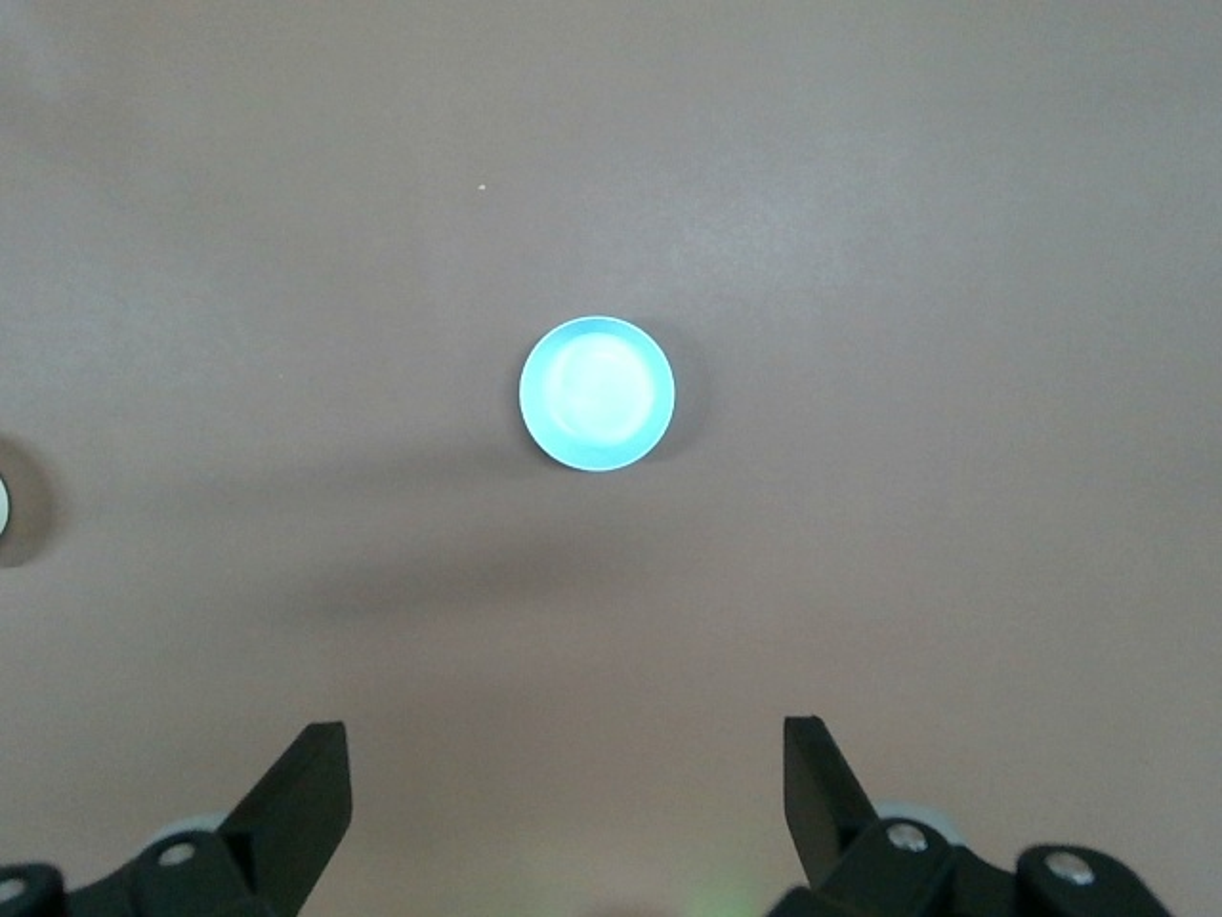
(1) check: width of the blue bowl @ 596,392 < 20 centimetres?
Solution: yes
(2) Find the depth of the blue bowl @ 596,392. I need it in centimeters.
Solution: 61.8 centimetres
